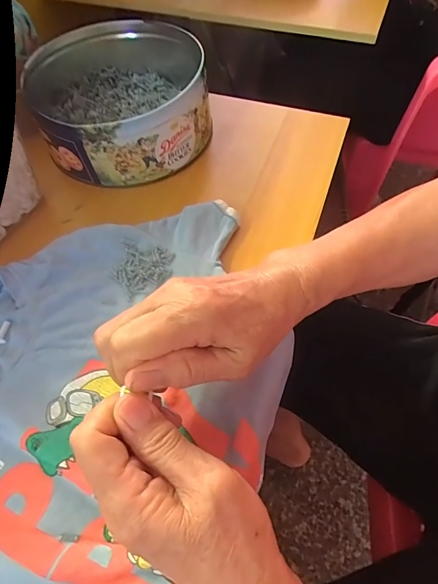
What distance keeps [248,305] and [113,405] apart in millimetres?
91

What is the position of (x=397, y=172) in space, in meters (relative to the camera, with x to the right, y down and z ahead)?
(0.566, -0.381, 1.154)

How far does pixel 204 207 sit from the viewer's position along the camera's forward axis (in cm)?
34.2

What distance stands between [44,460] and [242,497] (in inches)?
5.58

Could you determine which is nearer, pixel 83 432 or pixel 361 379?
pixel 83 432

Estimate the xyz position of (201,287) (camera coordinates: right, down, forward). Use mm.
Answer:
(-10, -3, 205)

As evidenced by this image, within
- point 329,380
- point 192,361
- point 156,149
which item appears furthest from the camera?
point 329,380

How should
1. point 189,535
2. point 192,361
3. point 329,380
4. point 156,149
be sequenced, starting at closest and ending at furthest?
point 189,535 < point 192,361 < point 156,149 < point 329,380

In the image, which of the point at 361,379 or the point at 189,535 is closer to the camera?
the point at 189,535

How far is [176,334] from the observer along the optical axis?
0.186 metres

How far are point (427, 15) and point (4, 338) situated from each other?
84.5 centimetres

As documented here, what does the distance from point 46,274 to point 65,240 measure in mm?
34

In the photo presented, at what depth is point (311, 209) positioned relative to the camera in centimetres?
39.0

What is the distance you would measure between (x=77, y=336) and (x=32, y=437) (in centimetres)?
7.7

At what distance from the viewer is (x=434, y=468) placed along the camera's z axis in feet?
1.140

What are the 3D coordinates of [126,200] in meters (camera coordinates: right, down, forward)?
(-0.102, -0.100, 0.398)

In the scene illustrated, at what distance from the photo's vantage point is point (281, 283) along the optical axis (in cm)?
23.1

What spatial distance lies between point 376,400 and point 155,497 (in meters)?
0.285

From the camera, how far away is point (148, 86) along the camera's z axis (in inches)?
17.83

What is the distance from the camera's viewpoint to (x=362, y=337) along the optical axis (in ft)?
1.251

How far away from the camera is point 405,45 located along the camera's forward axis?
0.645m

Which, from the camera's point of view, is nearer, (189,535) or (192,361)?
(189,535)

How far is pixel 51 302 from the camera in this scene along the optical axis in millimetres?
302
